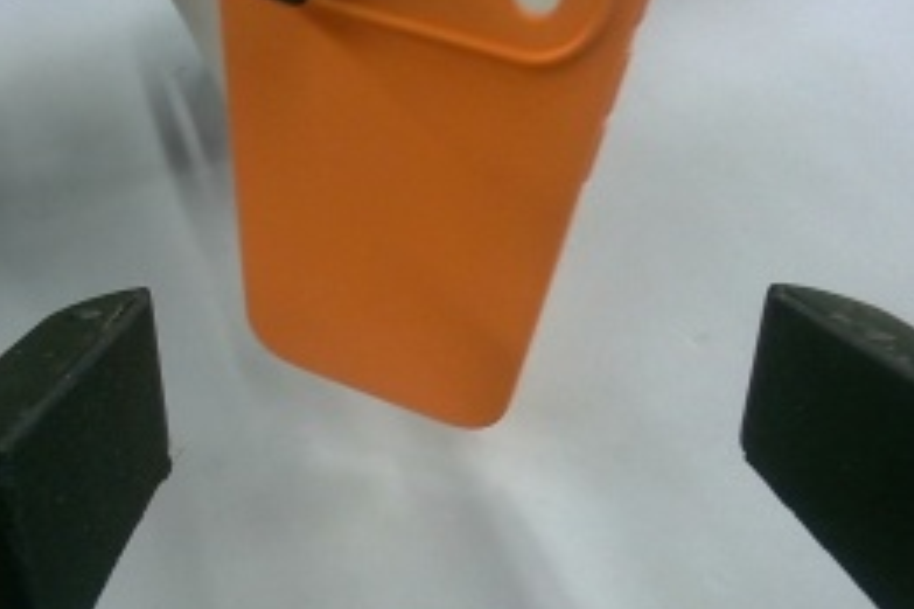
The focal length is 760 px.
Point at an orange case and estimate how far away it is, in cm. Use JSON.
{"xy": [421, 96], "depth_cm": 13.6}
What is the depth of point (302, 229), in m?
0.165
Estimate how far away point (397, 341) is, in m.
0.182
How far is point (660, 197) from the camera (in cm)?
27.6
